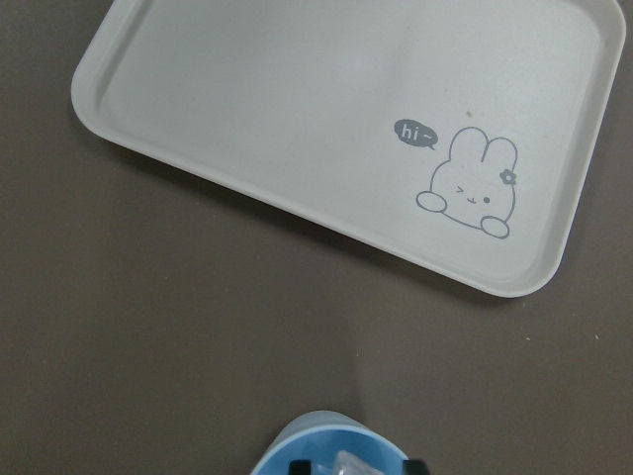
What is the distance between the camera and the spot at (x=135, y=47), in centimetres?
Roughly 29.0 cm

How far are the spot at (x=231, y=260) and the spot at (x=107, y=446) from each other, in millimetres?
Roughly 121 mm

